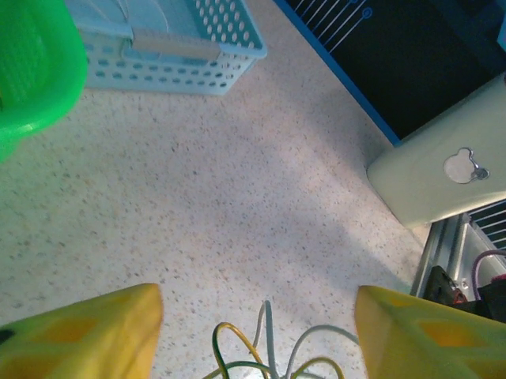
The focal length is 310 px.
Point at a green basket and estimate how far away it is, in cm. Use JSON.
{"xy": [43, 55], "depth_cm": 18.8}
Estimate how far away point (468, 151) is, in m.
0.37
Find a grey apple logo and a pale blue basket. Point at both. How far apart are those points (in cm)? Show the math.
Grey apple logo: at (461, 167), depth ≈ 38.3 cm
Pale blue basket: at (183, 46), depth ≈ 26.0 cm
Difference in the image plane ≈ 33.4 cm
Depth difference = 38.3 - 26.0 = 12.3 cm
Straight-line distance = √(difference in the image plane² + depth difference²) = √(33.4² + 12.3²) = 35.6 cm
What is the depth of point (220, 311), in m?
0.26
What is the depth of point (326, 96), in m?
0.52
